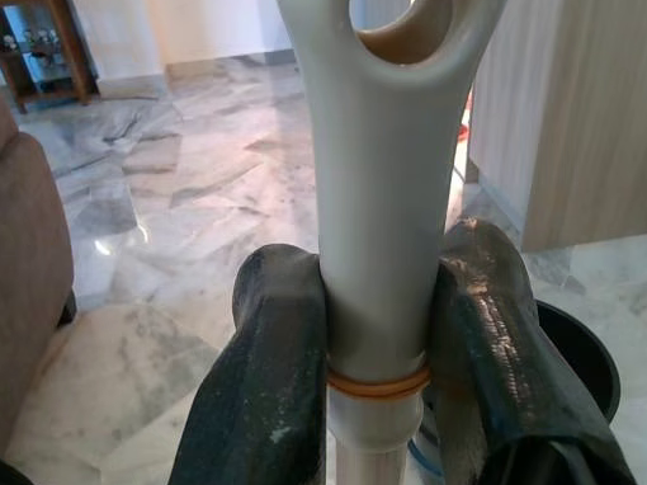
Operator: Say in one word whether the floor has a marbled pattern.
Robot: Yes
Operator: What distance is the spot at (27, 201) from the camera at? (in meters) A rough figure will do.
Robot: 1.00
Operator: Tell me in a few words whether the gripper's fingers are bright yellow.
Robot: No, they are dark.
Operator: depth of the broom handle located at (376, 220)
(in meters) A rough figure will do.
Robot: 0.07
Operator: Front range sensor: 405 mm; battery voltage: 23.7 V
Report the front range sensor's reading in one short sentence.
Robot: The front range sensor reads 405 mm.
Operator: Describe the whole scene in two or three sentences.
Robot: Two dark gripper fingers hold a cream-coloured pole-like handle with a hole at its top and an orange band around it. Behind it is an indoor room with a glossy marbled floor, a brown upholstered piece of furniture on the left and a pale wood-look panel on the right. A round black container sits partly hidden behind the right finger.
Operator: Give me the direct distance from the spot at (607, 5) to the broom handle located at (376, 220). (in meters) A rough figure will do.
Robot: 1.14
